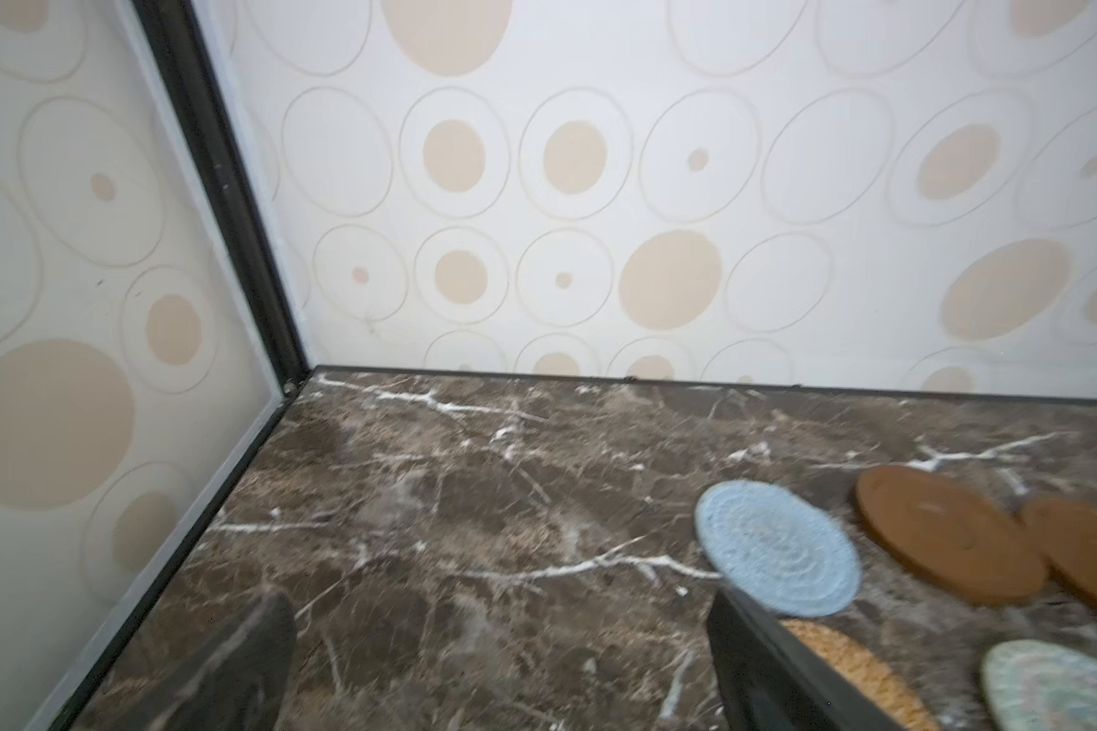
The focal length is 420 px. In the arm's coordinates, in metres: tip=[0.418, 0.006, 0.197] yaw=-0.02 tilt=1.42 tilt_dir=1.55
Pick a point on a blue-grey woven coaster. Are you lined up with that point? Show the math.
Blue-grey woven coaster: pixel (773, 543)
Where the gripper would land if it went straight down: below the picture
Gap right in the picture: about 0.204 m
Gap up in the picture: about 0.139 m
Picture right, in the arm's axes = (cos(yaw), sin(yaw)) = (cos(-0.02), sin(-0.02)) = (1.000, -0.020)
Picture up, in the arm's axes = (-sin(yaw), cos(yaw)) = (0.020, 1.000)
Move = gap right * picture right + gap up * picture up = 0.204 * (1.000, -0.020) + 0.139 * (0.020, 1.000) = (0.207, 0.135) m
Goal = tip + move = (0.418, 0.006) + (0.207, 0.135) = (0.625, 0.141) m
Length of the move = sqrt(0.207^2 + 0.135^2) = 0.247 m
Lined up (within 0.02 m)? 0.247 >= 0.02, so no
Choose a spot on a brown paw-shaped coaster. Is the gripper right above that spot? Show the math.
Brown paw-shaped coaster: pixel (944, 530)
Where the gripper would land if it went straight down: below the picture
Gap right in the picture: about 0.340 m
Gap up in the picture: about 0.148 m
Picture right, in the arm's axes = (cos(yaw), sin(yaw)) = (cos(-0.02), sin(-0.02)) = (1.000, -0.020)
Picture up, in the arm's axes = (-sin(yaw), cos(yaw)) = (0.020, 1.000)
Move = gap right * picture right + gap up * picture up = 0.340 * (1.000, -0.020) + 0.148 * (0.020, 1.000) = (0.343, 0.141) m
Goal = tip + move = (0.418, 0.006) + (0.343, 0.141) = (0.761, 0.147) m
Length of the move = sqrt(0.343^2 + 0.141^2) = 0.371 m
Lined up (within 0.02 m)? 0.371 >= 0.02, so no
